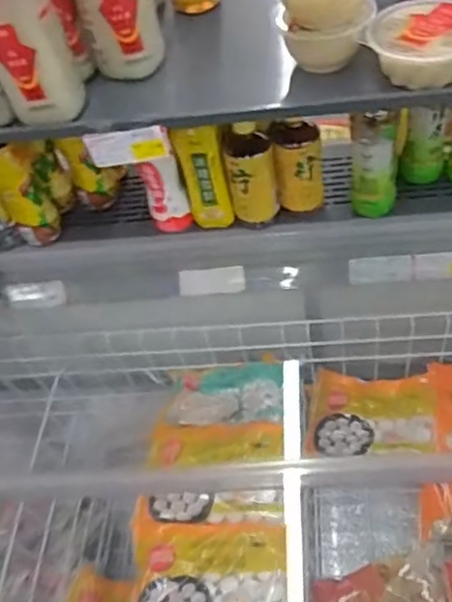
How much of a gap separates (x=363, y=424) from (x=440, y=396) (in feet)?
0.458

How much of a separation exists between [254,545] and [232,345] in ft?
1.066

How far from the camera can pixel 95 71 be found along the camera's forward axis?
0.794 m

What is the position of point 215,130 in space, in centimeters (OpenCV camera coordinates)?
(-1.3, -22.7, 84.2)

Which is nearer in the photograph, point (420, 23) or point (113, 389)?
point (420, 23)

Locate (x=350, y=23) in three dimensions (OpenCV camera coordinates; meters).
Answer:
(0.137, -0.301, 0.680)

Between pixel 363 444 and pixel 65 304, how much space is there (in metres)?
0.553

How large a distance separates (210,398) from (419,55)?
598 mm

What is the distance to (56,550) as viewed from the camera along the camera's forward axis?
4.006ft

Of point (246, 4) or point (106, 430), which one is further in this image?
point (106, 430)

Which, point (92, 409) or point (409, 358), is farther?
point (92, 409)

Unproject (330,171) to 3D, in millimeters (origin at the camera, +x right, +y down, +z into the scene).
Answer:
(166, -204, 974)

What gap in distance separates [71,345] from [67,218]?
20.9 centimetres

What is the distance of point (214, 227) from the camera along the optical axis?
95.0 centimetres

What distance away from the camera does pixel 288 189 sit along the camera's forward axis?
2.944 ft

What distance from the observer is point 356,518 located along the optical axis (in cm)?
104.5

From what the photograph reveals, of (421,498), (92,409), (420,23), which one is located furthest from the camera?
(92,409)

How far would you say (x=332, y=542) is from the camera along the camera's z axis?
42.10 inches

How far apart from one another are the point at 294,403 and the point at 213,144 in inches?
83.97

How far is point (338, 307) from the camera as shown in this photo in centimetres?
99.8

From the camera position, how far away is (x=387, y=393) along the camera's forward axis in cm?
104.8

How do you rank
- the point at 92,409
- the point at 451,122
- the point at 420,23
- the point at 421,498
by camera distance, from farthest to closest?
the point at 92,409, the point at 421,498, the point at 451,122, the point at 420,23

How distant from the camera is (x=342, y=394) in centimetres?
105.1
